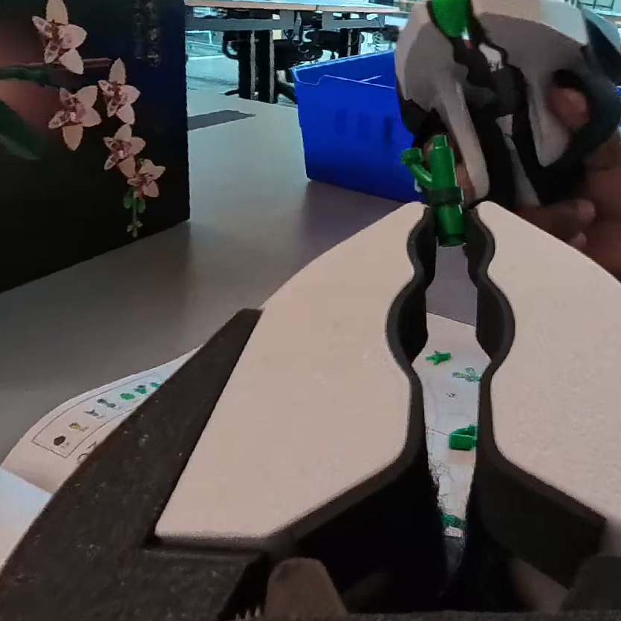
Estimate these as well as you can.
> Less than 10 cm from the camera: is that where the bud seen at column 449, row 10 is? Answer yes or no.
no
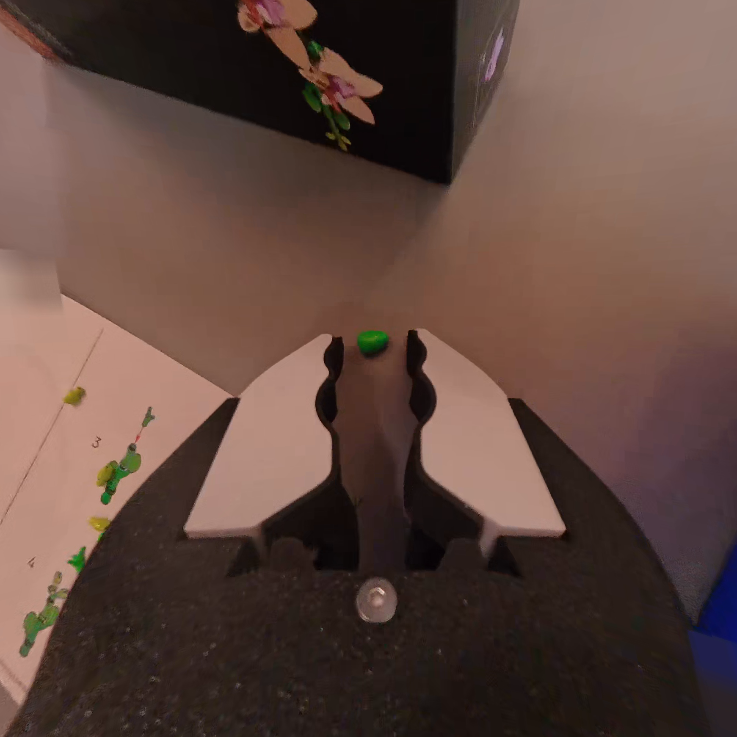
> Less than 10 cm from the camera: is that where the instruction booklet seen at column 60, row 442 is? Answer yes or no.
no
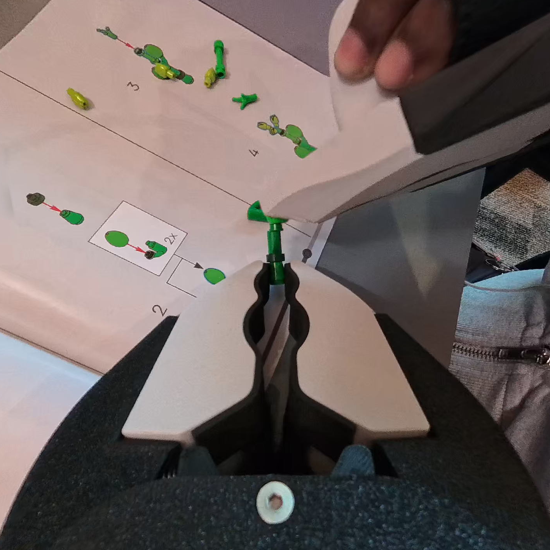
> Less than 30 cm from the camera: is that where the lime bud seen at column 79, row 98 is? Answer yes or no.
yes
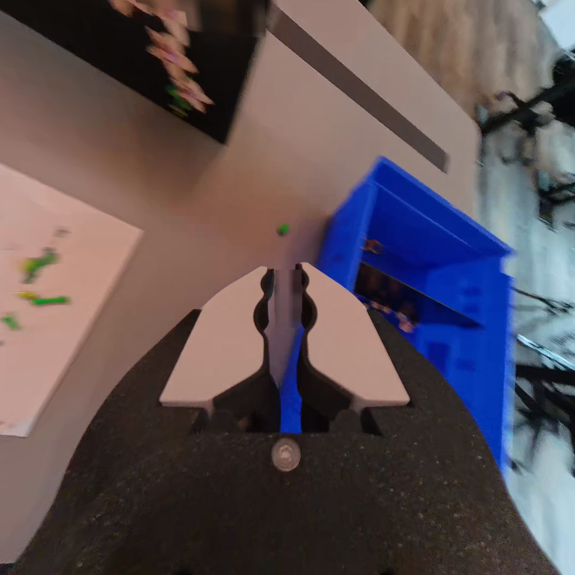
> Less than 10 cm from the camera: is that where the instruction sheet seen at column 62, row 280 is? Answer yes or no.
no
